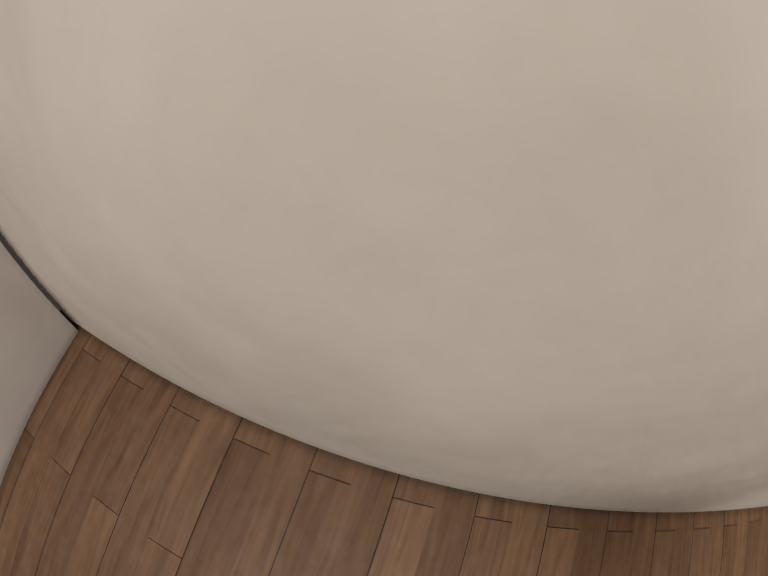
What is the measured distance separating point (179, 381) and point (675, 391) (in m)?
1.08

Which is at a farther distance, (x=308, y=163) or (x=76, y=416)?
(x=76, y=416)

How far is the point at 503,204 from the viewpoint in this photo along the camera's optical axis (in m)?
0.17

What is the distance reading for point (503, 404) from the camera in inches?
13.43

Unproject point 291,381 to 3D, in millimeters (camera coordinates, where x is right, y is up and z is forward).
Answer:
(-133, -134, 479)

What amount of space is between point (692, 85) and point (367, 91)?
0.14m

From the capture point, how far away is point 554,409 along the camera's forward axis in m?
0.32

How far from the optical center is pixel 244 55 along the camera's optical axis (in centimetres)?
13.5

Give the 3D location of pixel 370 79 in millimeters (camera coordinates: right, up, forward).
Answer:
(-6, 91, 134)

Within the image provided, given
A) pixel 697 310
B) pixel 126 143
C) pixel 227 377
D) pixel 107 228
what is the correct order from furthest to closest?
pixel 227 377
pixel 107 228
pixel 126 143
pixel 697 310

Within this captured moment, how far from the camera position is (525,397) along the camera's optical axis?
31.6 centimetres

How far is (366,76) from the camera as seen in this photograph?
133mm

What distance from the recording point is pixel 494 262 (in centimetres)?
19.7

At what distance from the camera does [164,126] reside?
0.18 m

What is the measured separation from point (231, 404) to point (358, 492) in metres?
0.41

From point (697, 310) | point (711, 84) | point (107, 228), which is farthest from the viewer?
point (107, 228)

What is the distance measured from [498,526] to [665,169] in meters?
1.01

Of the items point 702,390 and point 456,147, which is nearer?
point 456,147

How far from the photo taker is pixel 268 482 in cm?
82.3

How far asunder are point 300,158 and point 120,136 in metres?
0.16

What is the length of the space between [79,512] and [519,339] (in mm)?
1290

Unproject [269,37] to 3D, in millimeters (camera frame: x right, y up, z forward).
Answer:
(-52, 115, 126)

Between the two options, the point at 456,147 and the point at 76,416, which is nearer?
the point at 456,147
